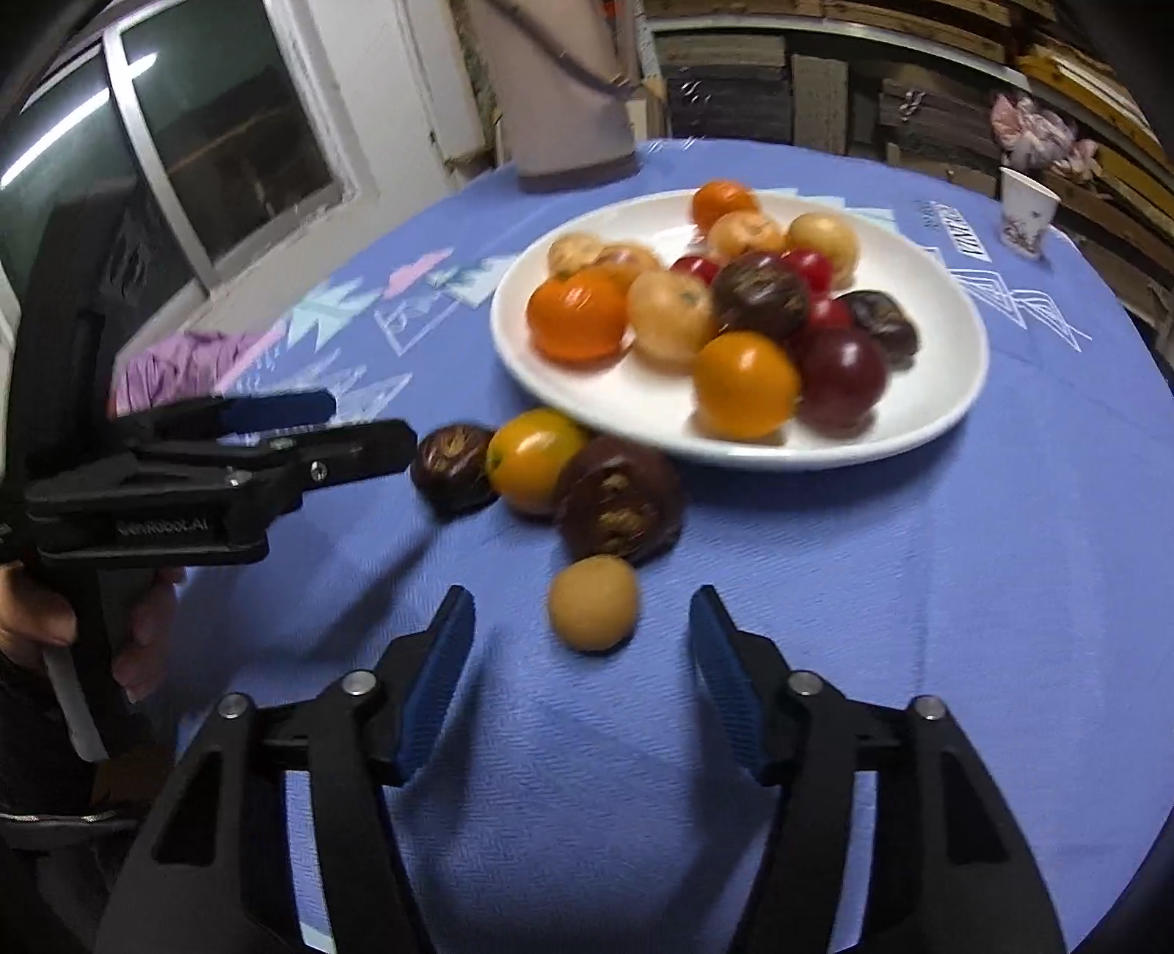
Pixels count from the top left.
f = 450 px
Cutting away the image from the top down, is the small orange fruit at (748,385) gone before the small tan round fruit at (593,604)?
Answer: yes
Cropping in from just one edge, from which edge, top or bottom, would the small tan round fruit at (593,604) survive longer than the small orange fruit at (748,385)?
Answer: top
